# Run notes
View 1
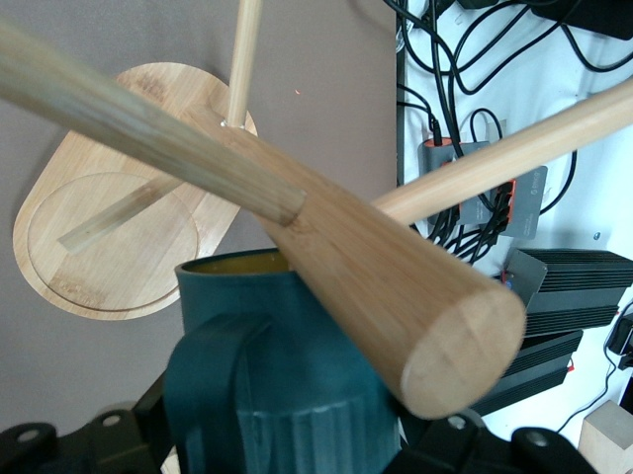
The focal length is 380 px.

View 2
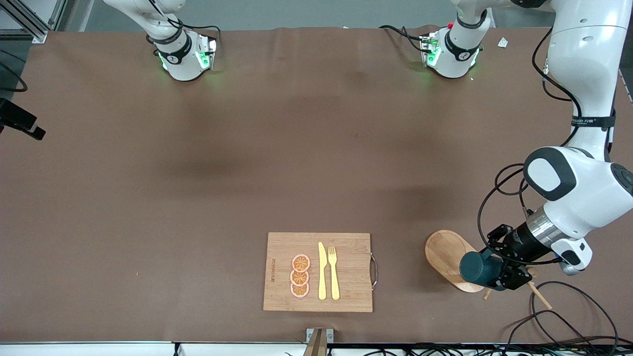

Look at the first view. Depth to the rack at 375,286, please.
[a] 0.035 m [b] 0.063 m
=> [b]
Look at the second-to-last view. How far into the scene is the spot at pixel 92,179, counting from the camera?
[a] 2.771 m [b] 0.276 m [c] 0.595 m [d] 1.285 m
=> [b]
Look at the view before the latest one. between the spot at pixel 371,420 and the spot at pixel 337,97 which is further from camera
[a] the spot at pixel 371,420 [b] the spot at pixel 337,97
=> [b]
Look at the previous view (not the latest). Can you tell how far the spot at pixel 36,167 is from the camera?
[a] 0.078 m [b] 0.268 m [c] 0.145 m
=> [b]
